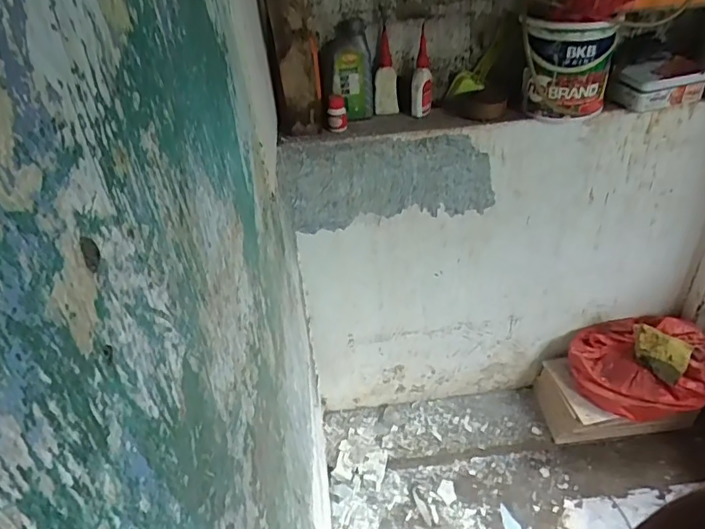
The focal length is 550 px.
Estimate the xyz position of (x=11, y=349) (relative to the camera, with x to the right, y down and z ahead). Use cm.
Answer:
(-11.4, 2.9, 18.3)

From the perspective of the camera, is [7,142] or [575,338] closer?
[7,142]

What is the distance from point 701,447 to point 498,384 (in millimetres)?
575

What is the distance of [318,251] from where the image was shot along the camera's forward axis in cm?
135.6

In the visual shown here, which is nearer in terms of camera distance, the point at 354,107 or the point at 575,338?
the point at 354,107

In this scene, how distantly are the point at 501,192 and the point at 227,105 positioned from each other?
814 mm

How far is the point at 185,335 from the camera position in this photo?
38.0cm

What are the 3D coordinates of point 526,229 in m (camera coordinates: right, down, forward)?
(0.440, -0.089, 1.383)

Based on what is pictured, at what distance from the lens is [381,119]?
1.26m

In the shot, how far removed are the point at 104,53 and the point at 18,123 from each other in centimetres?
11.0

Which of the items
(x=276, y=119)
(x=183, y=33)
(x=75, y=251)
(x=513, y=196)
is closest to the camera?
(x=75, y=251)

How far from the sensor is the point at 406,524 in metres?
1.49

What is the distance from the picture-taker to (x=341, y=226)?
132.9 centimetres

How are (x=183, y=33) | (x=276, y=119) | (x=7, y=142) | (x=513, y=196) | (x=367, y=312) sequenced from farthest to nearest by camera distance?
(x=367, y=312)
(x=513, y=196)
(x=276, y=119)
(x=183, y=33)
(x=7, y=142)

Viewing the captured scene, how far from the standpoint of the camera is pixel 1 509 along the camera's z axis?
0.17 meters

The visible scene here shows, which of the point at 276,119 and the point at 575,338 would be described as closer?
the point at 276,119

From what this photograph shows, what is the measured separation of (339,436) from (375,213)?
2.405 ft

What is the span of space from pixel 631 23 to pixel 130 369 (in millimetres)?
1178

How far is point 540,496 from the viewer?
59.72 inches

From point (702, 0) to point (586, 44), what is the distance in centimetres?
21.0

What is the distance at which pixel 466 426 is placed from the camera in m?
1.66

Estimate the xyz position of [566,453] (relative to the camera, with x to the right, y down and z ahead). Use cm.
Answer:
(62.9, 55.5, 160.8)

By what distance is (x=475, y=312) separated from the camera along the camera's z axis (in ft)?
5.08
